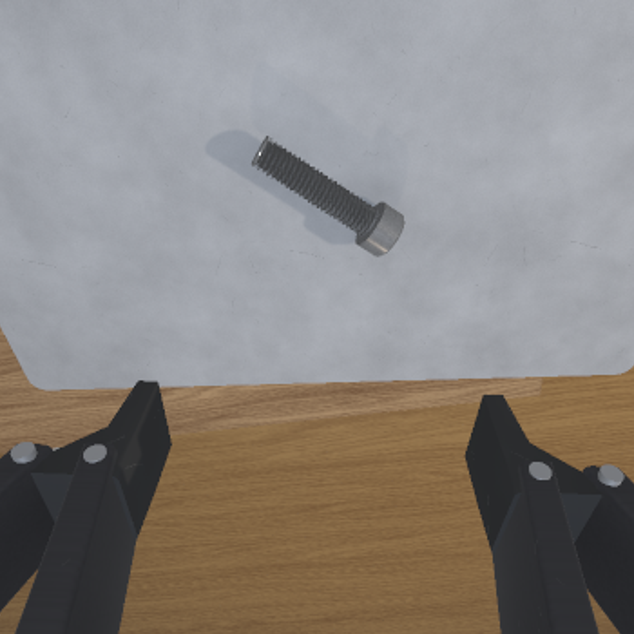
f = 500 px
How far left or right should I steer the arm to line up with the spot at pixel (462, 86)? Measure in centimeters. 7.5 cm to the right
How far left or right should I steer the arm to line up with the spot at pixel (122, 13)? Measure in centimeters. 11.0 cm to the left
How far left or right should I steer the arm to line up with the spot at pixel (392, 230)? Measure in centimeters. 3.9 cm to the right
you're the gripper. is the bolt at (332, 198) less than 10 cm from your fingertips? no
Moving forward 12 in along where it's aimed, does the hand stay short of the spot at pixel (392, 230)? no
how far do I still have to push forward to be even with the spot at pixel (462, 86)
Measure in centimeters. 22.2 cm
